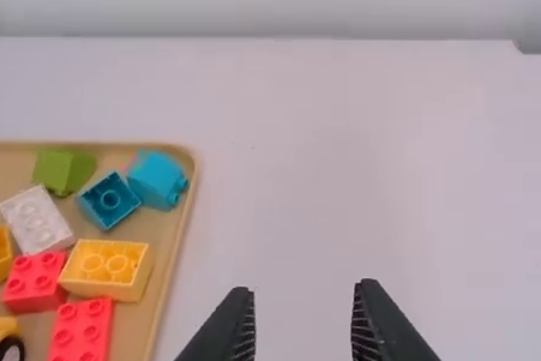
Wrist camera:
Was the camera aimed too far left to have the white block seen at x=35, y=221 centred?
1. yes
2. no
2
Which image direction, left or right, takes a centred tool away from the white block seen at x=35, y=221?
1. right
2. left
1
